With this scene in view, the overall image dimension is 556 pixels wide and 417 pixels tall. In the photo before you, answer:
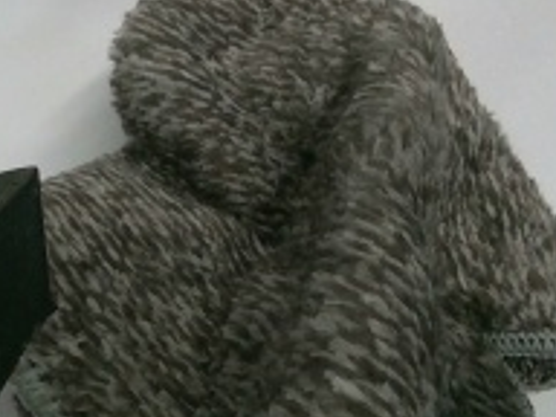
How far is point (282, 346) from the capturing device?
10.1 centimetres

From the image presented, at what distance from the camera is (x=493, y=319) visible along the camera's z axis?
138mm

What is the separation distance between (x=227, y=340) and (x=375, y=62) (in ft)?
0.20

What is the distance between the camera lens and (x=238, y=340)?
113 mm

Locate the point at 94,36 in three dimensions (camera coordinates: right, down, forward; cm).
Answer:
(-6.2, -5.8, 20.5)

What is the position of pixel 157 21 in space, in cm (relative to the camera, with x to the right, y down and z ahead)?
(-2.8, -4.4, 14.4)

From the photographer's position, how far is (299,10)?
0.511 feet

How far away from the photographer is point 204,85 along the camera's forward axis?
14.3 centimetres

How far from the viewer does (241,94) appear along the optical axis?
0.492 feet

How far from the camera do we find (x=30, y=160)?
0.605 feet

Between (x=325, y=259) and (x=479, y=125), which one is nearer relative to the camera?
(x=325, y=259)

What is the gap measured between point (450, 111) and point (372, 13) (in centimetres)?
2.9

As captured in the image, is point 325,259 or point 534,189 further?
point 534,189

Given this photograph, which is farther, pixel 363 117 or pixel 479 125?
pixel 479 125

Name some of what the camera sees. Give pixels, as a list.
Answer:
- grey cloth (319,230)

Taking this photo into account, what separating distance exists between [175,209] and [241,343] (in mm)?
37

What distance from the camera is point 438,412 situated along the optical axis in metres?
0.09

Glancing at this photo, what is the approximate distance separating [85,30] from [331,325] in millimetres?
157
